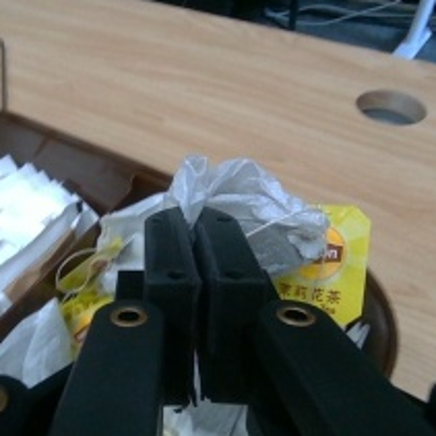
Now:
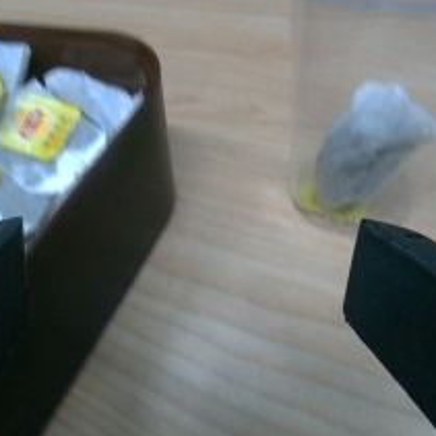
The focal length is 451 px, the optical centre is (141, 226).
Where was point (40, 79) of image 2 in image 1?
hidden
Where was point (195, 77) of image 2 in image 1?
hidden
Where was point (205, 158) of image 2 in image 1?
hidden
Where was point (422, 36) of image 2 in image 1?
out of view
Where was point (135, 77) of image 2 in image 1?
hidden
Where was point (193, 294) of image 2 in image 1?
out of view
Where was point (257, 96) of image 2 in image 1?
[416, 270]
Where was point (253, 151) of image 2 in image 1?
[420, 348]
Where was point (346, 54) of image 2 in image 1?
out of view
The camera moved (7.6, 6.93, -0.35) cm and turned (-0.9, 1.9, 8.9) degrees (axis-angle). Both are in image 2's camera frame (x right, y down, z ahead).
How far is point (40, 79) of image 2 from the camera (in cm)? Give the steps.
Same point in image 1: hidden, so can't triangulate
Estimated depth ≈ 20.5 cm
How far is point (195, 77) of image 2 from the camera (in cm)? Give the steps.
Same point in image 1: hidden, so can't triangulate
Estimated depth ≈ 26.8 cm
